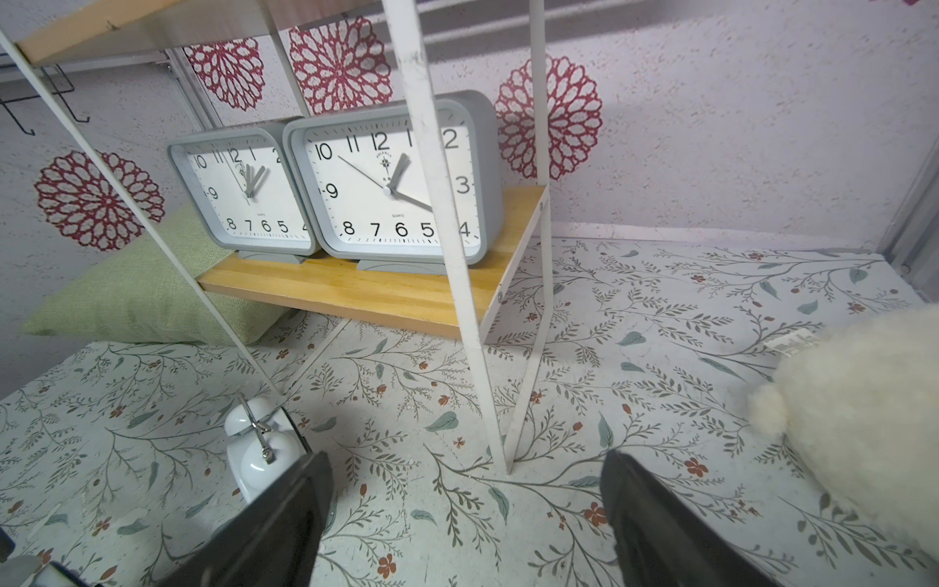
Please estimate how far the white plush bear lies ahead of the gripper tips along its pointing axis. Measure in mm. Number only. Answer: 97
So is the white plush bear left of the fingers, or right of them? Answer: right
